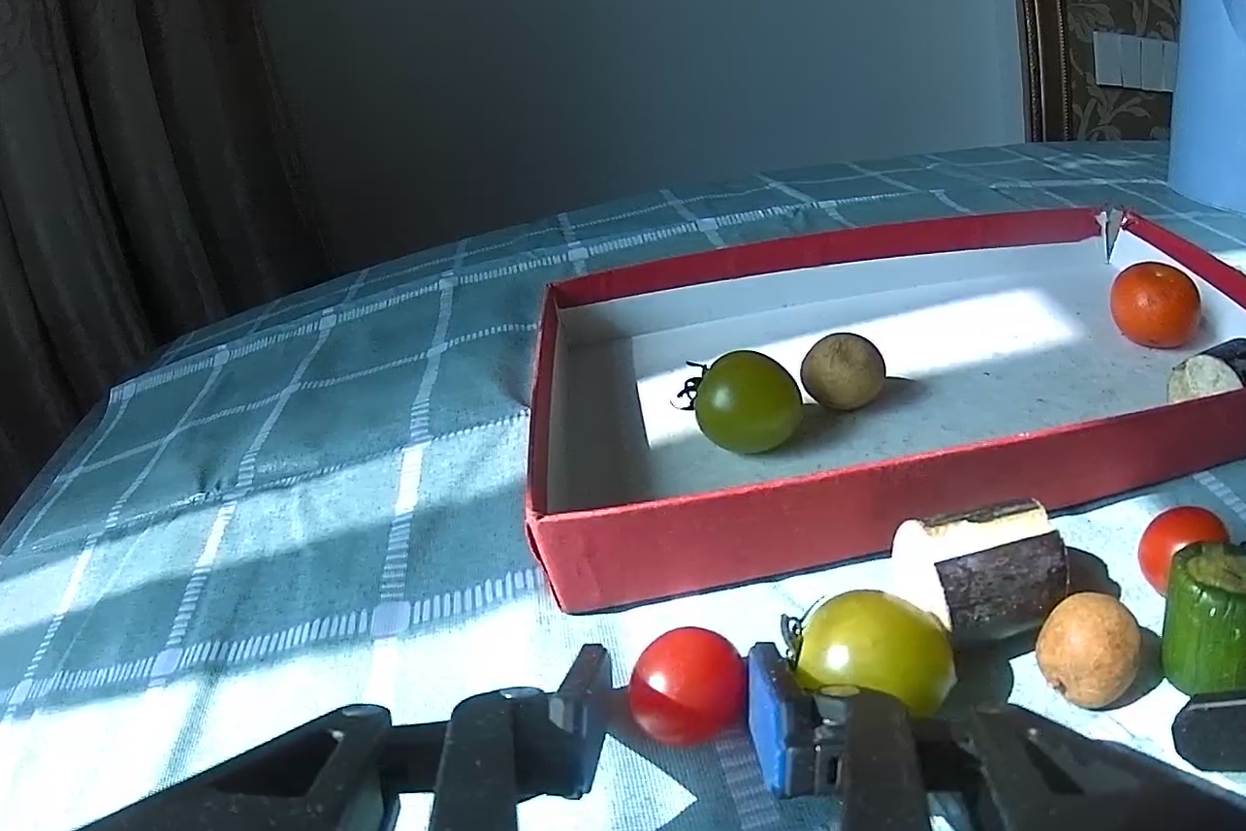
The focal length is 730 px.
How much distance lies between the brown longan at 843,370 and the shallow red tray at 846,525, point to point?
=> About 80 mm apart.
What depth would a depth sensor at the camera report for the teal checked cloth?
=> It's about 289 mm away.
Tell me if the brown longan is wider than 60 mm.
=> No.
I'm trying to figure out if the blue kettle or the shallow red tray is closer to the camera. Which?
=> Should be the shallow red tray.
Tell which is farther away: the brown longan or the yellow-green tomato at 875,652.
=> The brown longan sits farther back.
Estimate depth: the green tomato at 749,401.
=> Its depth is about 232 mm.
